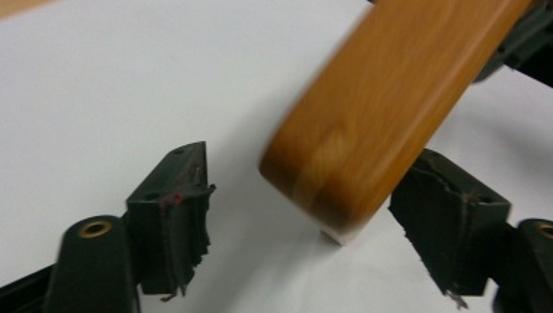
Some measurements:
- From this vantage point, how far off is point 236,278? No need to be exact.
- about 179 mm
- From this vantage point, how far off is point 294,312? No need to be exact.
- about 175 mm
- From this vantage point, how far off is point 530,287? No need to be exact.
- about 59 mm
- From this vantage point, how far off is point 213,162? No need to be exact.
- about 223 mm
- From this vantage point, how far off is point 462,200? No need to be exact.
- about 73 mm
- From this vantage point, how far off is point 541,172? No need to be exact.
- about 299 mm
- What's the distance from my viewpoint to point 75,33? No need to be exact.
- about 273 mm
